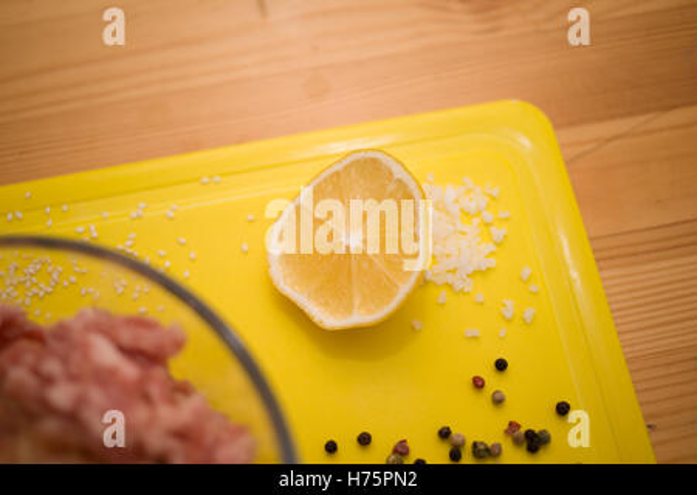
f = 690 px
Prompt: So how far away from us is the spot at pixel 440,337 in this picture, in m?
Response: About 0.243 m.

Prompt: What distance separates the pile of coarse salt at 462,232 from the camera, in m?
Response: About 0.249 m.

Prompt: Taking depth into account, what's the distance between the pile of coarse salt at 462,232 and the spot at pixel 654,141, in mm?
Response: About 89 mm.

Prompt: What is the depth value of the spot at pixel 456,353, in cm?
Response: About 24.2 cm.

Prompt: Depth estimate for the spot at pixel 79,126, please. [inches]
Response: About 10.9 in.

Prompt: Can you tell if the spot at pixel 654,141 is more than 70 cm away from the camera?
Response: No.

